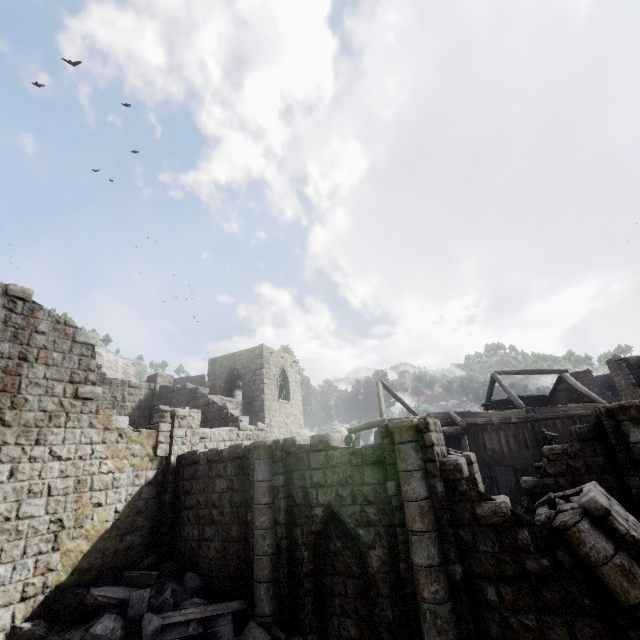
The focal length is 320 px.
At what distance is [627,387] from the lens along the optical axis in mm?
26812

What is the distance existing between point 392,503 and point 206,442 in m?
9.50

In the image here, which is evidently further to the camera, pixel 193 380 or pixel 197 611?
pixel 193 380

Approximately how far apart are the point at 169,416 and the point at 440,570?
10853 millimetres

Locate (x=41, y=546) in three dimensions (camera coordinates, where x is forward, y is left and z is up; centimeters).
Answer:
(888, 772, -628)

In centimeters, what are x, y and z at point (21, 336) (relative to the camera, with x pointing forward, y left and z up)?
(981, 915, -51)

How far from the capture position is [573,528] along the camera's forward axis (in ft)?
19.6

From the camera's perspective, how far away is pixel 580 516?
598 cm

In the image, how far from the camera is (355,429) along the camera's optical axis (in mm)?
20188

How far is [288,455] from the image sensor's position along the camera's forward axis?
10.0 metres

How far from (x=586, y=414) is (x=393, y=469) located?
18.8 m

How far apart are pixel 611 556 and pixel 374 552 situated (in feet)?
15.4

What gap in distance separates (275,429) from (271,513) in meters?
16.2

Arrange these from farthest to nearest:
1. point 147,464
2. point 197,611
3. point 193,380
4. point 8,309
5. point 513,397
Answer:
point 193,380 → point 513,397 → point 147,464 → point 8,309 → point 197,611

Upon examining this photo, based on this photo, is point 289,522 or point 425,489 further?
point 289,522

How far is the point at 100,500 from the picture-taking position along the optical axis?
1035 centimetres

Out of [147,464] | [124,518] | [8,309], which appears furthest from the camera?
[147,464]

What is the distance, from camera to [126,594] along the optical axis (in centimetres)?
897

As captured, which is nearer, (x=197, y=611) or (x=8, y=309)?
(x=197, y=611)

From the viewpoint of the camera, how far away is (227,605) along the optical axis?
8.82m

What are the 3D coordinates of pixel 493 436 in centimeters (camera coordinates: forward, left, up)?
(2036, -1104, -741)

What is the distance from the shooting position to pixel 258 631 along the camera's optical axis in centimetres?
808

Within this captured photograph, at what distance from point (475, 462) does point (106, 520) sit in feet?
42.4
